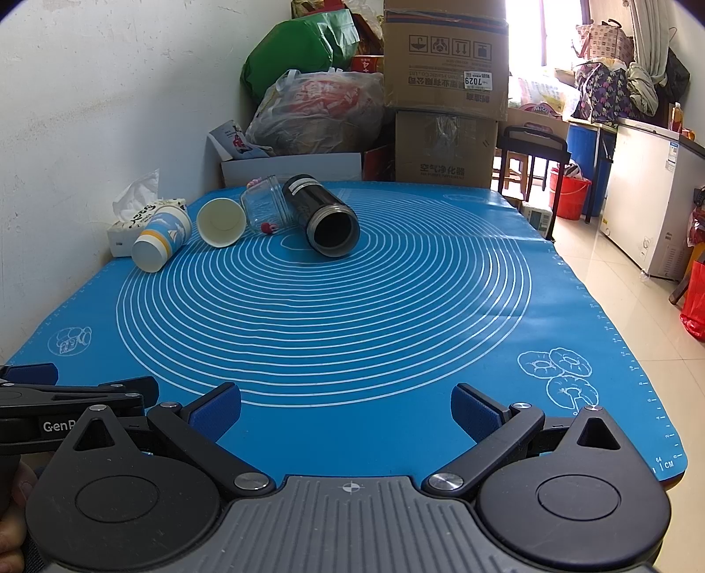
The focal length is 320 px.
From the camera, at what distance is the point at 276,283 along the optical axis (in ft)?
1.136

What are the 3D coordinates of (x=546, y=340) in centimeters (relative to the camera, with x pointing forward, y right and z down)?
(25.3, 17.2, 2.6)

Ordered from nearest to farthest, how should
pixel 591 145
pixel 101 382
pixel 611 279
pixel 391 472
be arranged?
pixel 391 472
pixel 101 382
pixel 611 279
pixel 591 145

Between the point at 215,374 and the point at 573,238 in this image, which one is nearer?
the point at 215,374

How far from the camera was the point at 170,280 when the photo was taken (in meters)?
0.364

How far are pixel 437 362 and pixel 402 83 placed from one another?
58.7 cm

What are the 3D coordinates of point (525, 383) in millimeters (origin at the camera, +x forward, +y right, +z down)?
(216, 130, 54)

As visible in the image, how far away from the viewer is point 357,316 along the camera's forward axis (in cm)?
29.3

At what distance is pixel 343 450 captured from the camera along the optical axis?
18.3cm

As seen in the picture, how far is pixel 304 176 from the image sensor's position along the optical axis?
487 millimetres

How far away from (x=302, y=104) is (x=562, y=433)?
0.842 metres

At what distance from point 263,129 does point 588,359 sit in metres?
0.825

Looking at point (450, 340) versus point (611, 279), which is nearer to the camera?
point (450, 340)

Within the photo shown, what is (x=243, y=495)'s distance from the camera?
54 mm

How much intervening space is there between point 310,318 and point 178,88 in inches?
25.28

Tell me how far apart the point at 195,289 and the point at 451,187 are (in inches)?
22.55

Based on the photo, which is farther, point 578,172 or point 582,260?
point 578,172

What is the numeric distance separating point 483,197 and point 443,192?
0.283 feet

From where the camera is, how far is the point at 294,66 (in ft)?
2.308

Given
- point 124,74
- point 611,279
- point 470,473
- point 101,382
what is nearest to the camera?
point 470,473

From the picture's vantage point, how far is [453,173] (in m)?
0.708

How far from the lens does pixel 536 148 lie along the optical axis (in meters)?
0.659

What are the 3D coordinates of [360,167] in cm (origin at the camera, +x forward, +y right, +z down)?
(68.5, 2.2, -31.5)
